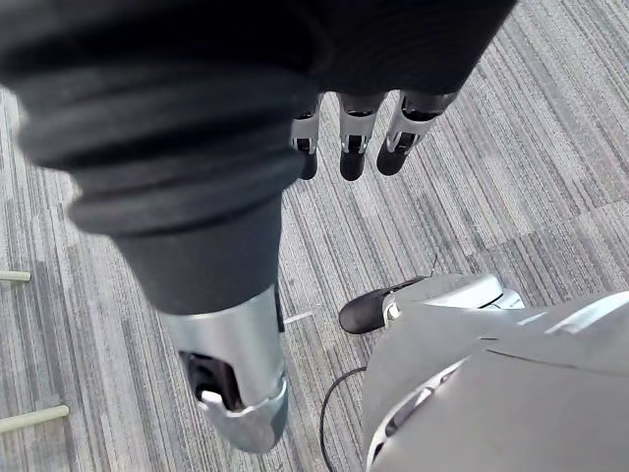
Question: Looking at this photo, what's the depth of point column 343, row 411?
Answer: 22.0 inches

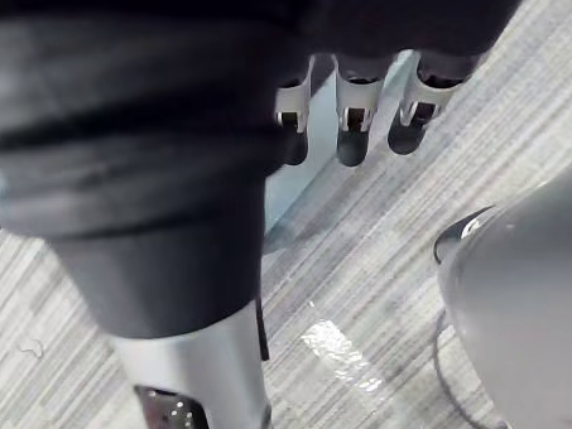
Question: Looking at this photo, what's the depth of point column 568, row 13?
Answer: 21.2 inches

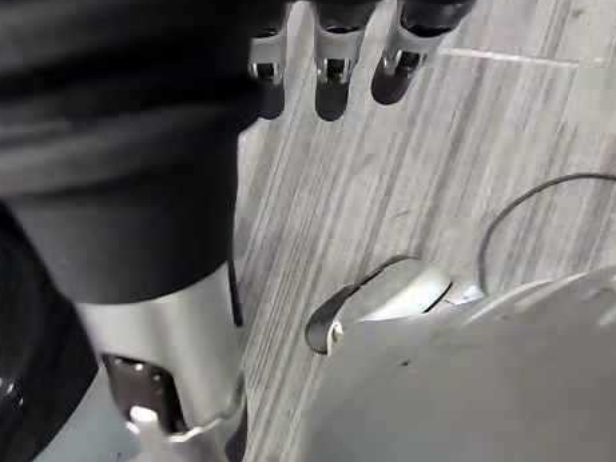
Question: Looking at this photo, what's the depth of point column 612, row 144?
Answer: 21.2 inches

